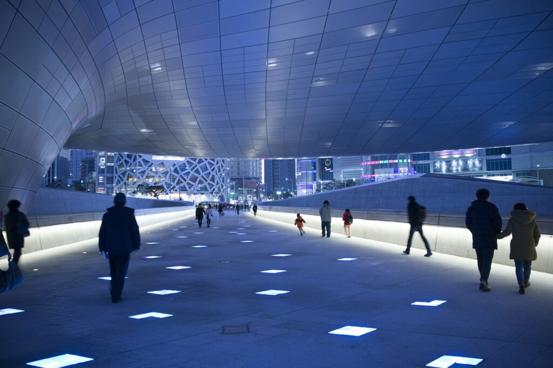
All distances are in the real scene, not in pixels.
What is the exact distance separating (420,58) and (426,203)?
21.9 feet

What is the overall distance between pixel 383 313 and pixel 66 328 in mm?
3847

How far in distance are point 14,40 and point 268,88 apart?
1392 cm

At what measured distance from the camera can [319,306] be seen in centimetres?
596

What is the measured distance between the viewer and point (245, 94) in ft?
75.5

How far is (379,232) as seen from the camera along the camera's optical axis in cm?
1656

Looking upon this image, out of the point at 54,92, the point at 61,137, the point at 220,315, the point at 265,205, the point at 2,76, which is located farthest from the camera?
the point at 265,205

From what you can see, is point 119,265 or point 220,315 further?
point 119,265

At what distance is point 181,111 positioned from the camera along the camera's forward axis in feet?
86.5

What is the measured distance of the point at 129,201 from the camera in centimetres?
3931

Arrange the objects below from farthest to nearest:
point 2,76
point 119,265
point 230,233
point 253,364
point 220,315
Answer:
point 230,233 > point 2,76 > point 119,265 > point 220,315 > point 253,364

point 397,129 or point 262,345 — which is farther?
point 397,129

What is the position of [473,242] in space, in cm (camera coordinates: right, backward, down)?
(329, -713, 97)

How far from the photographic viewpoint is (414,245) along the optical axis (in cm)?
1370

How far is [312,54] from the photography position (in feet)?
58.7

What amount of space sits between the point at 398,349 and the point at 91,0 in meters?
11.8

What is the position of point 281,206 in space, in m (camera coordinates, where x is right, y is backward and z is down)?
(0.47, -43.62, 2.29)

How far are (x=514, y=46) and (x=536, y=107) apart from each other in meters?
11.0

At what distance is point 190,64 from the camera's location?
18781 mm

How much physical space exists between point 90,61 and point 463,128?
25.5 metres

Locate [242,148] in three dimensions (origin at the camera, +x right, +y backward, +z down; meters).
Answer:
(-3.03, -37.66, -3.12)

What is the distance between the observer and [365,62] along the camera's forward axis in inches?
736

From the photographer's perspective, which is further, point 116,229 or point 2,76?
point 2,76
